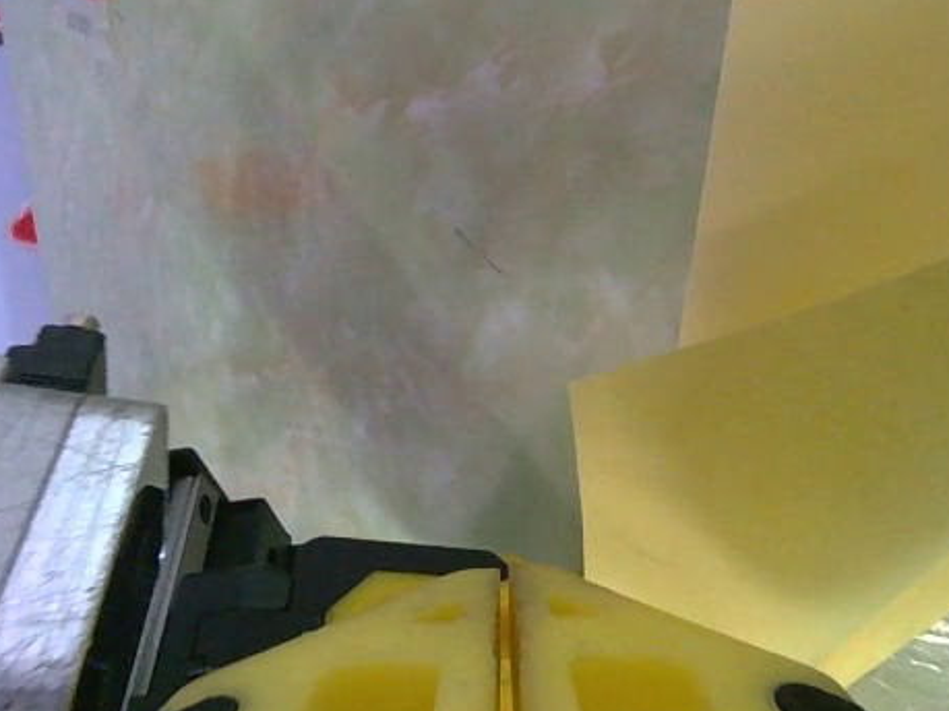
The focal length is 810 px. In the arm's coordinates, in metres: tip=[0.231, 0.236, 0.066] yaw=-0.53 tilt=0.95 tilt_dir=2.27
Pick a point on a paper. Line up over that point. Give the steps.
Paper: pixel (898, 311)
Where the gripper would land: (782, 484)
Offset right in the image ~ 0.023 m
Offset up in the image ~ 0.032 m
Image right, in the arm's axes = (cos(yaw), sin(yaw)) = (cos(-0.53), sin(-0.53)) = (0.863, -0.506)
Image up, in the arm's axes = (-sin(yaw), cos(yaw)) = (0.506, 0.863)
Move = offset right * image right + offset up * image up = 0.023 * (0.863, -0.506) + 0.032 * (0.506, 0.863) = (0.036, 0.016) m
Target = tip + move = (0.231, 0.236) + (0.036, 0.016) = (0.267, 0.252) m
Length of the move = sqrt(0.036**2 + 0.016**2) = 0.039 m
Lined up already (within 0.02 m)? 0.039 >= 0.02, so no
